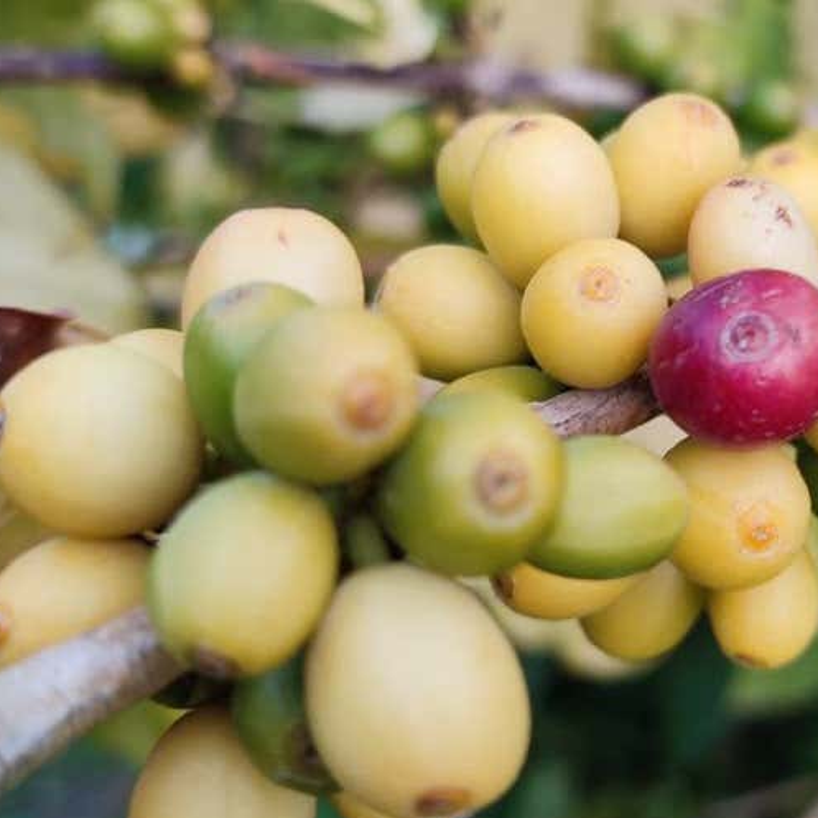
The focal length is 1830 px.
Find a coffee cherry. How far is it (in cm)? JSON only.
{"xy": [417, 697], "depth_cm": 11.8}
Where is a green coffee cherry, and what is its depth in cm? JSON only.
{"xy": [242, 575], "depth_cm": 11.8}
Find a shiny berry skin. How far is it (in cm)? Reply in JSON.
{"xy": [748, 359], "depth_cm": 13.1}
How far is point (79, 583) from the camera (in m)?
0.13
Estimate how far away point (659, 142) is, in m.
0.15
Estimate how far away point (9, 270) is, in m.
0.23
